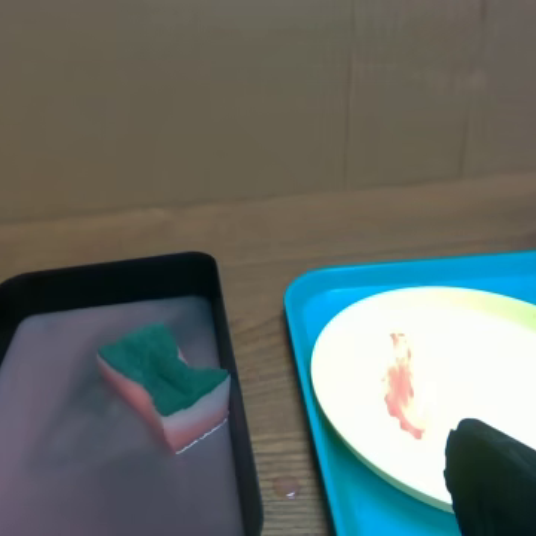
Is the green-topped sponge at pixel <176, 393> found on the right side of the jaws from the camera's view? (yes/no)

no

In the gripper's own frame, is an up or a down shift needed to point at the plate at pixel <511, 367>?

down

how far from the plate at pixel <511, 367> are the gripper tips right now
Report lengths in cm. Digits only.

30

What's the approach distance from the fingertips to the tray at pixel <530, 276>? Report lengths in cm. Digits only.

29

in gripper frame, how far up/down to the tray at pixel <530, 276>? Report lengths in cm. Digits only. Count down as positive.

11

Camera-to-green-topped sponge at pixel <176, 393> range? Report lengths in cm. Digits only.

29

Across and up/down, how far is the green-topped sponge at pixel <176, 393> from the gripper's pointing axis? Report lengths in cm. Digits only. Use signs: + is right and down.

[-2, 12]

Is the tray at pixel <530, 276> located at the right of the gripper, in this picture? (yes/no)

yes

